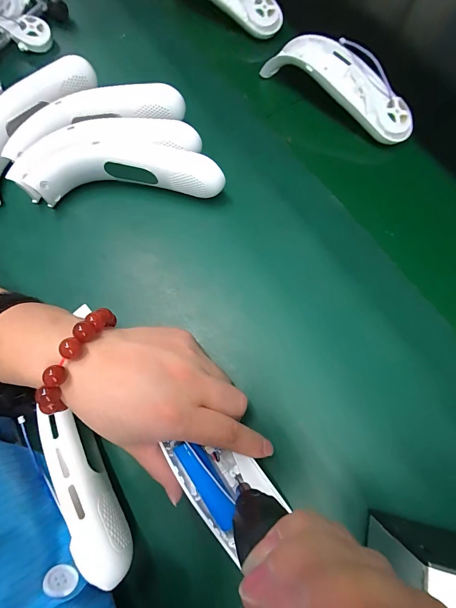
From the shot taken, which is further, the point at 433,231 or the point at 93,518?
the point at 433,231

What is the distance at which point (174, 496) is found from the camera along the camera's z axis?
0.691ft

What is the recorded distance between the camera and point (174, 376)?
0.196 meters

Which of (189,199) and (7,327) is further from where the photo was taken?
(189,199)

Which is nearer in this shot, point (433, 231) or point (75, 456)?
point (75, 456)

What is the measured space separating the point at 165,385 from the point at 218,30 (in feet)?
1.689

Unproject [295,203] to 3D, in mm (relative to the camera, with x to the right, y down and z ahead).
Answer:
(77, -115, 338)

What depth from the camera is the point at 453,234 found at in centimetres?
38.5

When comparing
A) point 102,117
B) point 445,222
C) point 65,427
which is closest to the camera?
point 65,427

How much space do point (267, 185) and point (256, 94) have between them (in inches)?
5.64

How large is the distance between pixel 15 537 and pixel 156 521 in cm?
10.9

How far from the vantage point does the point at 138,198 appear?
0.334 meters

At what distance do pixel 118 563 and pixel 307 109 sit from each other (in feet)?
1.579

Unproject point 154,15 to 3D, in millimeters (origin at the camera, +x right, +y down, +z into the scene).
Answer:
(-109, -427, 435)

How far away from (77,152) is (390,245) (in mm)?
410

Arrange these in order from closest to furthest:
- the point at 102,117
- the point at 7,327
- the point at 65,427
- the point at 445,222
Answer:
the point at 7,327, the point at 65,427, the point at 102,117, the point at 445,222

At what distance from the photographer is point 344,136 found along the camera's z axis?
1.198 feet

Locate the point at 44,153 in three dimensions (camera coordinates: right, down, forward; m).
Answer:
(-0.192, -0.157, 0.308)

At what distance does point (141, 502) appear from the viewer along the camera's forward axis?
255mm

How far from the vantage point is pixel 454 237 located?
15.27 inches

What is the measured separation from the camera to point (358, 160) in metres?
0.376

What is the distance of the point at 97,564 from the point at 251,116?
454mm

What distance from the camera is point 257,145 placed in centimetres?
35.4
